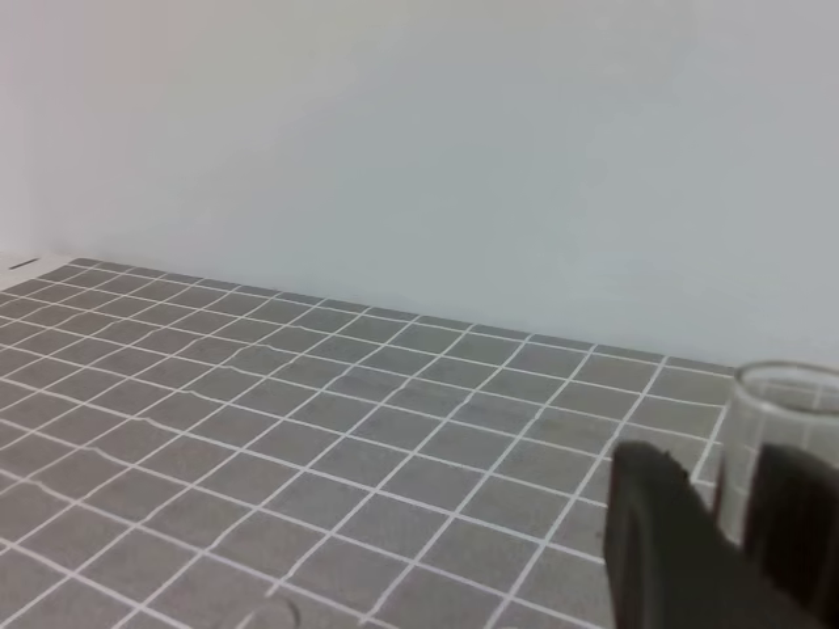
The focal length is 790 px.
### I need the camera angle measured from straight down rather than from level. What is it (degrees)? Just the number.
67

